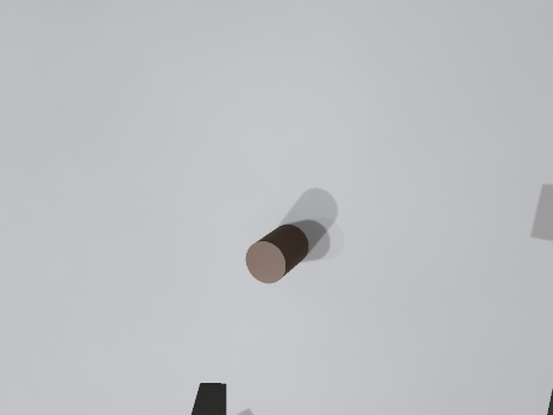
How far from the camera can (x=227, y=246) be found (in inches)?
10.37

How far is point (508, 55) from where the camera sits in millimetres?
200

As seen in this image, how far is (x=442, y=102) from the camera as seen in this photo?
0.213m

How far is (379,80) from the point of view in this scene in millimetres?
219

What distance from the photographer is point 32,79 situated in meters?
0.284

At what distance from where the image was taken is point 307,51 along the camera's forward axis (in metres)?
0.228

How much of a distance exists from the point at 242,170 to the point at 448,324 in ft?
0.314

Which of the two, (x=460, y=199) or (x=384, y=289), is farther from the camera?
(x=384, y=289)

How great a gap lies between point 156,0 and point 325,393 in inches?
6.64

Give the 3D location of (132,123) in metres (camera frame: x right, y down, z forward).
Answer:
(-0.060, -0.035, 0.268)

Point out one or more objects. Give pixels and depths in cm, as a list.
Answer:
- cap [277,253]: 22.8 cm

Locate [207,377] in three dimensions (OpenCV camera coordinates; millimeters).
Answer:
(-30, 74, 285)

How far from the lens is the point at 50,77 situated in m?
0.280

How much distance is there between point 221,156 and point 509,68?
0.364 ft

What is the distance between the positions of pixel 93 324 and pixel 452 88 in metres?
0.197

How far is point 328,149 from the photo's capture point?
0.767 feet
